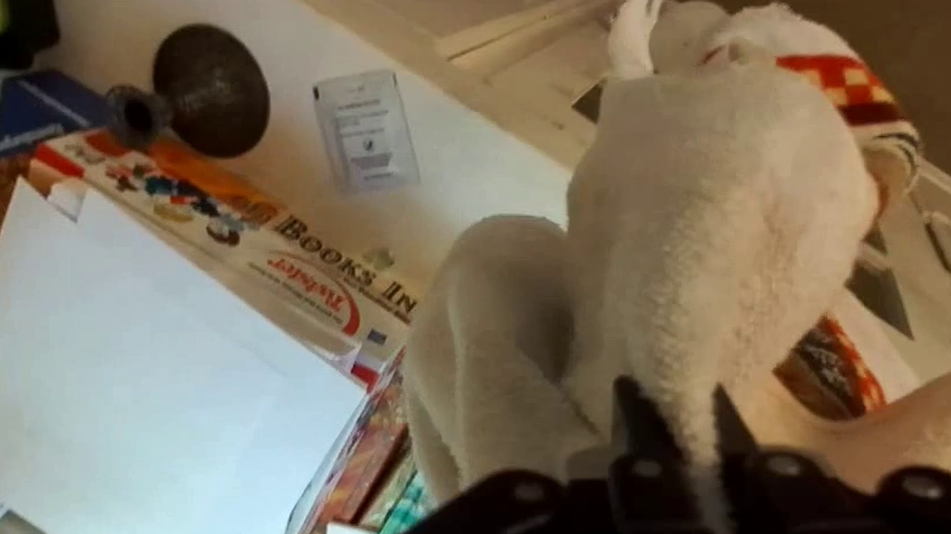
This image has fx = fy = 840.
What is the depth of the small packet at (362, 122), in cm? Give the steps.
Real size ~ 8.1 cm
Edge pixels: (351, 75), (379, 190)
Apparent size = sqrt((379 - 351)**2 + (190 - 75)**2) = 118 px
Distance = focal length * real size / apparent size = 840 * 8.1 / 118 = 57.7 cm
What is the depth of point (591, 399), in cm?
16.0
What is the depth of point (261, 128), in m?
0.616
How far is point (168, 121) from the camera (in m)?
0.561
